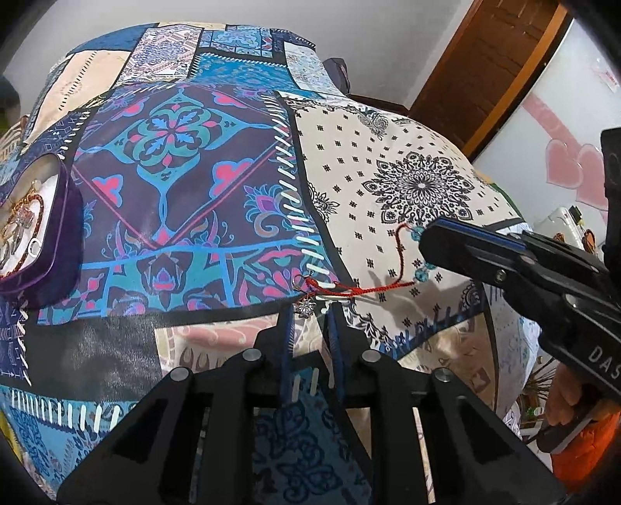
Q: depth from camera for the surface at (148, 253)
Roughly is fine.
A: 11 cm
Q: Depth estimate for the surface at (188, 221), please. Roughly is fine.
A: 13 cm
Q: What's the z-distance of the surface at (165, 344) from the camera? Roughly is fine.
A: 9 cm
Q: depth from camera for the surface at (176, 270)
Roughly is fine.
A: 11 cm
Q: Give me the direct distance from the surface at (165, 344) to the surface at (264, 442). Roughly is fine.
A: 6 cm
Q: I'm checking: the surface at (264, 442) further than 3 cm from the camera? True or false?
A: True
